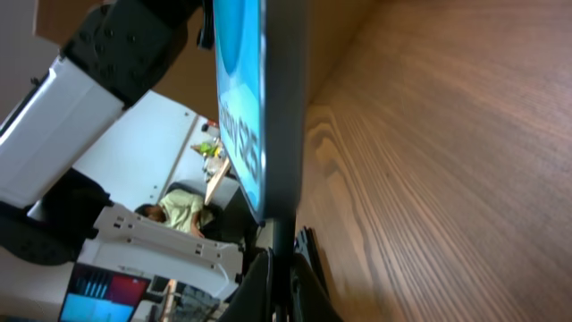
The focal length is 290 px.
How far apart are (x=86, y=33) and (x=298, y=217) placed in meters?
0.548

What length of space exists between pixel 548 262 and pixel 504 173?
95 mm

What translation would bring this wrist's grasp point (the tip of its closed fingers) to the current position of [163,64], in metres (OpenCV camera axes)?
(-0.094, -0.109, 0.131)

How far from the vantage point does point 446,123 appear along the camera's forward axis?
39.8 cm

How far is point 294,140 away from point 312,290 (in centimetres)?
4.1

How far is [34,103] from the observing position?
0.746 feet

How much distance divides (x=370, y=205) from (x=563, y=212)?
24.4 centimetres

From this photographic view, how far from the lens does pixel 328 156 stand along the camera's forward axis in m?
0.657

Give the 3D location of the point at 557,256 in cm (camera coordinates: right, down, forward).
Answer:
(23.0, 8.1, 24.1)

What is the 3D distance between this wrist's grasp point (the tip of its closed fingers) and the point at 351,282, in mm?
389

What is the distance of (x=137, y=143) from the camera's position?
301.1 centimetres

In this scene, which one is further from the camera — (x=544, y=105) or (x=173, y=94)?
(x=173, y=94)

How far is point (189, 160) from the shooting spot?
3187 mm

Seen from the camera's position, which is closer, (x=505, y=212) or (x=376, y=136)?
(x=505, y=212)

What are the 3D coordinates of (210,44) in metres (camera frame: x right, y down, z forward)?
(-0.041, -0.065, 0.163)

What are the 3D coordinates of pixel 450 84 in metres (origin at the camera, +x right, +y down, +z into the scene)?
(0.244, -0.110, 0.419)

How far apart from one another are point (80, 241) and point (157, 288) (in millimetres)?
1797

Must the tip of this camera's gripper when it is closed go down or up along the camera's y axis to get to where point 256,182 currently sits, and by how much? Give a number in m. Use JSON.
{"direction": "up", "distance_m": 0.031}

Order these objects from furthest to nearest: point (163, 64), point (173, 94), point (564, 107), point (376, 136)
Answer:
point (173, 94), point (376, 136), point (564, 107), point (163, 64)

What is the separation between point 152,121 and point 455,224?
10.089 ft

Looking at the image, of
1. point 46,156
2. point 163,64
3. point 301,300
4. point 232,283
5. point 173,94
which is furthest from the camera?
point 173,94

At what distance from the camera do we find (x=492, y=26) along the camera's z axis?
39.3 centimetres

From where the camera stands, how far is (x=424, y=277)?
1.111 ft

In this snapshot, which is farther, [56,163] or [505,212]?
[505,212]

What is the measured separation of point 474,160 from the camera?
1.118 feet

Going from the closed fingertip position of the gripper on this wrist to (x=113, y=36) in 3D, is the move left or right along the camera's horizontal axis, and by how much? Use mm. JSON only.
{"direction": "left", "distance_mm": 117}

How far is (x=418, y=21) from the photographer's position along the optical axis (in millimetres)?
553
